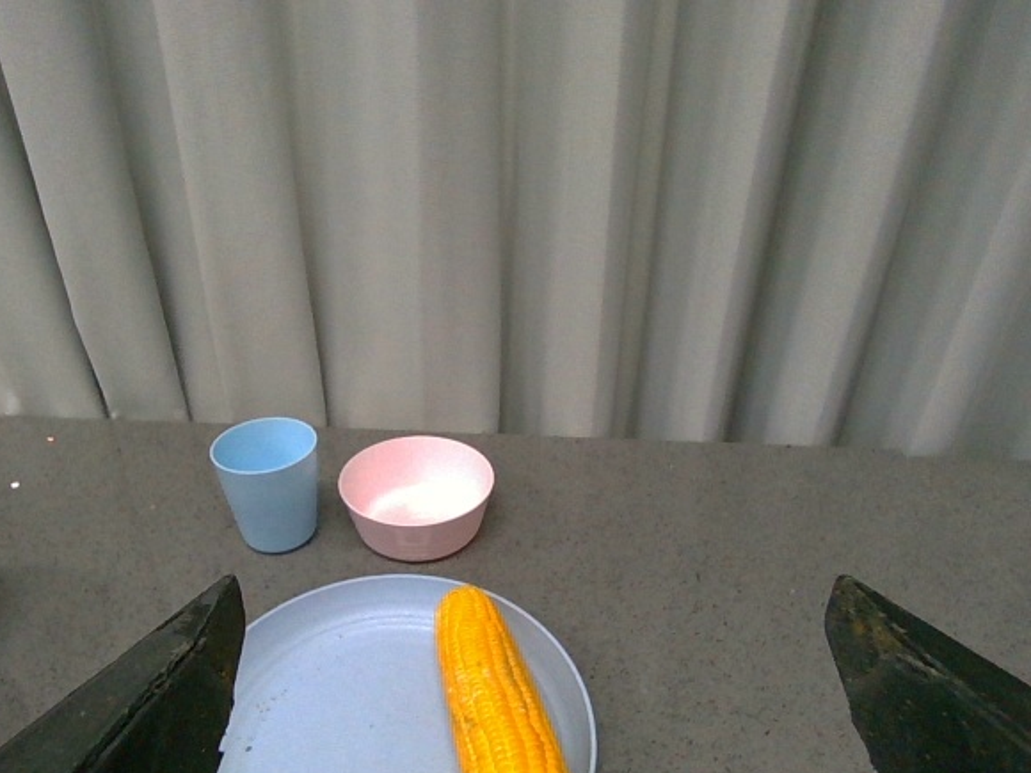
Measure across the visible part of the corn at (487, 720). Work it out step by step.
True span ≈ 4.8 cm
Edges: (453, 729), (543, 708)
Span in the image = sqrt((543 - 453)^2 + (729 - 708)^2) = 92 px
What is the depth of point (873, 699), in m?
0.09
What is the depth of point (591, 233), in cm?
59.0
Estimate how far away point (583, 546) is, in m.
0.55
